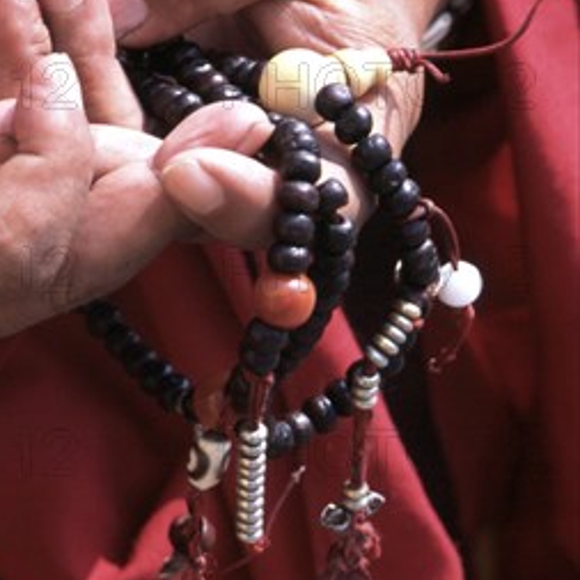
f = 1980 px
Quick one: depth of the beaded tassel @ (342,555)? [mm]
712
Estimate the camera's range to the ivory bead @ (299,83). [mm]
649
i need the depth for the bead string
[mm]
633
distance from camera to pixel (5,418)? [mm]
743
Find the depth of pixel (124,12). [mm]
678
